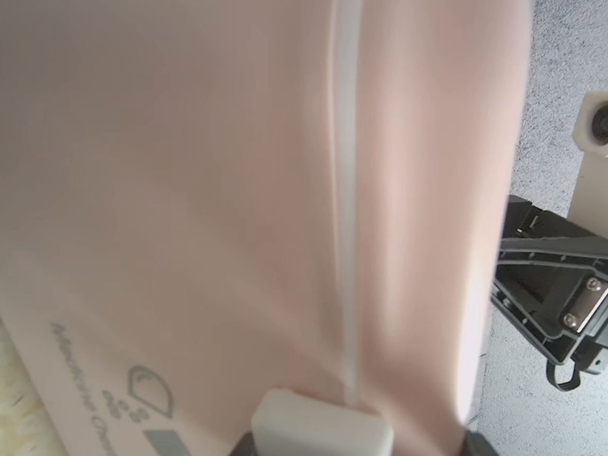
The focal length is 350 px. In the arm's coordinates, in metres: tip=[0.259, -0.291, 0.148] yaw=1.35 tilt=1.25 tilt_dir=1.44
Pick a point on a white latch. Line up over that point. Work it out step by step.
White latch: pixel (327, 452)
Where the gripper would land: (77, 355)
Gap right in the image ≈ -0.015 m, after correcting for the viewing angle (in raw pixels, the point is right of the landing spot)
Gap up in the image ≈ 0.012 m, after correcting for the viewing angle (in raw pixels, the point is below the landing spot)
Image right, in the arm's axes = (cos(yaw), sin(yaw)) = (cos(1.35), sin(1.35)) = (0.219, 0.976)
Image up, in the arm's axes = (-sin(yaw), cos(yaw)) = (-0.976, 0.219)
Move = gap right × image right + gap up × image up = -0.015 × (0.219, 0.976) + 0.012 × (-0.976, 0.219) = (-0.015, -0.012) m
New position = tip + move = (0.259, -0.291) + (-0.015, -0.012) = (0.244, -0.303) m
Distance to move = √((-0.015)² + (-0.012)²) = 0.019 m
Lined up already (within 0.02 m)? 0.019 < 0.02, so yes
